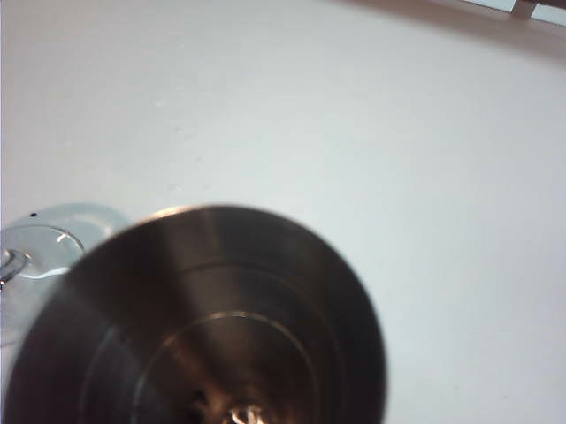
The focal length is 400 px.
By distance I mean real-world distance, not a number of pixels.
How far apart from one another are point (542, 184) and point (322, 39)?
0.258 m

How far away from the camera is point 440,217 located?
255mm

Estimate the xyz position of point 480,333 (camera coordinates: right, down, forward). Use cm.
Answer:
(9.6, 6.1, 20.1)

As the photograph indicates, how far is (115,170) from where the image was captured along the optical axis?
27.1 centimetres

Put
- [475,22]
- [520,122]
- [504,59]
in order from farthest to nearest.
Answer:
[475,22] → [504,59] → [520,122]

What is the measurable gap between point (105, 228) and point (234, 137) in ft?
0.375

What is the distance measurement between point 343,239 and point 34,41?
36.9cm

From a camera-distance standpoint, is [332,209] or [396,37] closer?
[332,209]

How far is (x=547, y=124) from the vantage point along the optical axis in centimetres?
33.3

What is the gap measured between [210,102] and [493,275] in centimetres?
24.4

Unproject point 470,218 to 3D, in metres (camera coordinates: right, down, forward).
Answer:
(0.115, 0.005, 0.255)

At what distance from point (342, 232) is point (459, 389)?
10.1 centimetres

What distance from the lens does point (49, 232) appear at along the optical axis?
230mm

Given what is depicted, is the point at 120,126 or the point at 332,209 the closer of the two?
the point at 332,209

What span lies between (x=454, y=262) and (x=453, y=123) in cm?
14.6

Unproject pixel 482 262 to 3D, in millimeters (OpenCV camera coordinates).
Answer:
(111, 30, 231)

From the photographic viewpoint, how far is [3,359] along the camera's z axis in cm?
18.2

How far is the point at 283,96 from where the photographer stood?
34.5 cm

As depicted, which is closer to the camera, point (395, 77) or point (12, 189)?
point (12, 189)

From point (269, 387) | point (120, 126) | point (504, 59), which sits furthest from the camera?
point (504, 59)

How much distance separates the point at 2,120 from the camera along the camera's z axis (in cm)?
30.5

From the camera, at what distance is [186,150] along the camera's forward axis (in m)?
0.289

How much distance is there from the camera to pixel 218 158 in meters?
0.285
